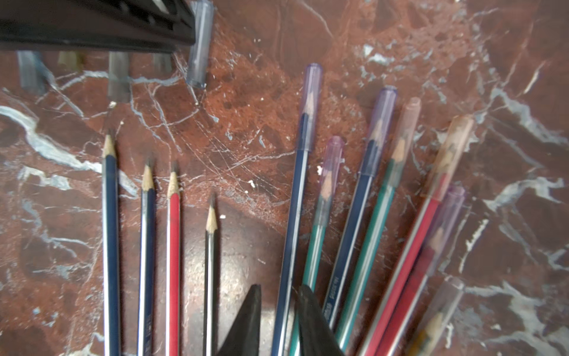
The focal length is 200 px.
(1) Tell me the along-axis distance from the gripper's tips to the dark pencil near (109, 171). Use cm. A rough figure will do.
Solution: 5 cm
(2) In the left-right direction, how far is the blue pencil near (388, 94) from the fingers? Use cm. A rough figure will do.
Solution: Right by 6 cm
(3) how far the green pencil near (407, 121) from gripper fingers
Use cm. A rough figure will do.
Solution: 11 cm
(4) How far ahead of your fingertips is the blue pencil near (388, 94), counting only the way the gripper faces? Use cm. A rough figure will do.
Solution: 5 cm
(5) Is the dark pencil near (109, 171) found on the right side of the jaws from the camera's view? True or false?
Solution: False
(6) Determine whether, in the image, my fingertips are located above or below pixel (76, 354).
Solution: Above
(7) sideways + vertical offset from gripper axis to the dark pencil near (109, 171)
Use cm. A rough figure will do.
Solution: Left by 10 cm; up by 4 cm
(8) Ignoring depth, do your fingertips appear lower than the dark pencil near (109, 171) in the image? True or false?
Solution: True
